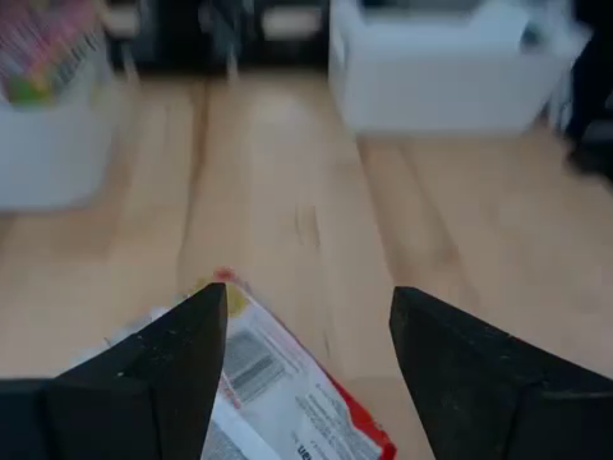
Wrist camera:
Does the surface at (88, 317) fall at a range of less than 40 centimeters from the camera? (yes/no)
Yes.
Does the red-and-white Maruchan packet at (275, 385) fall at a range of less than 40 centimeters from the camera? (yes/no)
Yes.
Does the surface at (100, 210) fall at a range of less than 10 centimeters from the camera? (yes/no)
No.
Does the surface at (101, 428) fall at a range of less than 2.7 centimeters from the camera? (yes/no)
No.
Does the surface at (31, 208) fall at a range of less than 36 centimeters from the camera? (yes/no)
Yes.
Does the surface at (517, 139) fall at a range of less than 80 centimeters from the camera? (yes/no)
Yes.
